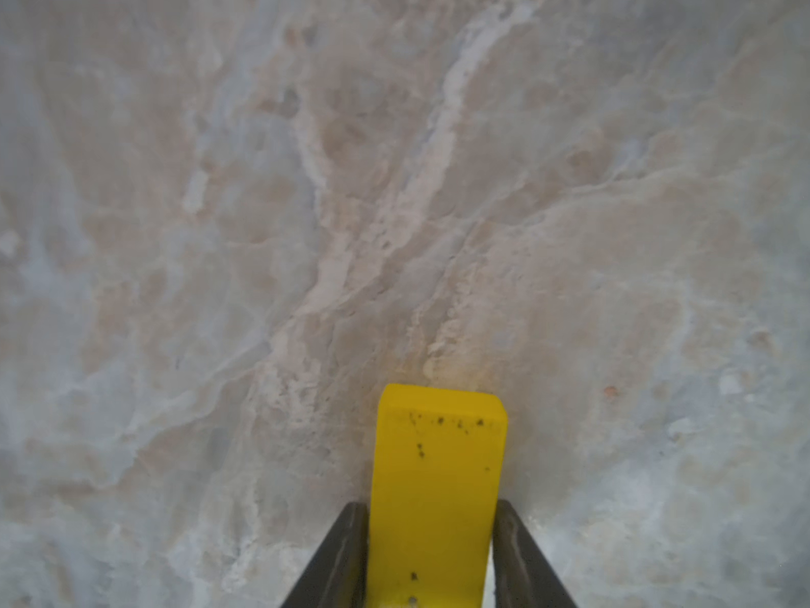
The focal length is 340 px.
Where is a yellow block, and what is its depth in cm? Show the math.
Position in the image: (439, 428)
Edges: (371, 495), (495, 505)
Size in the image = √((495 - 371)² + (505 - 495)²) = 124 px
True size ≈ 3.0 cm
Depth = focal length · true size / size in the image = 340 · 3.0 / 124 = 8.2 cm
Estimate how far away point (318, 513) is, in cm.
10.0
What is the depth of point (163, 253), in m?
0.091
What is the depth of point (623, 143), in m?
0.083
